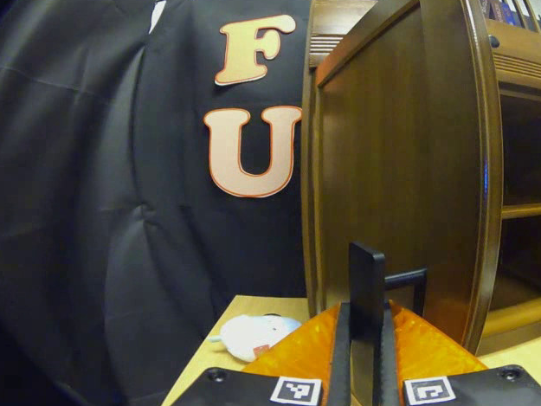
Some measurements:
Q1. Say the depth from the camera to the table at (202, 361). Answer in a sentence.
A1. The distance between the lens and the table at (202, 361) is 0.521m.

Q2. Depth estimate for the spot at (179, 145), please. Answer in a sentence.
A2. In this image, the depth of the spot at (179, 145) is roughly 0.960m.

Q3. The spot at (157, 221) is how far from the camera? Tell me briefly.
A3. The spot at (157, 221) appears at a camera distance of 0.946m.

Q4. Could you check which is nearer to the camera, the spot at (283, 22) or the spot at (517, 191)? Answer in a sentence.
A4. Looking at the spot at (283, 22) and the spot at (517, 191), what sits nearer the lens is the spot at (517, 191).

